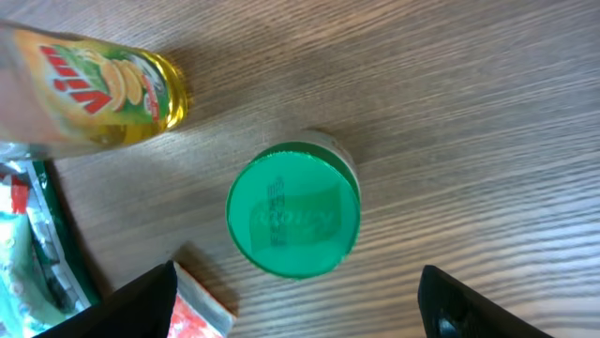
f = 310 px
Question: Tell me if the tool tip is pointed at the small bottle at pixel (92,93) with no more than 5cm of miss. Answer yes or no.
Answer: No

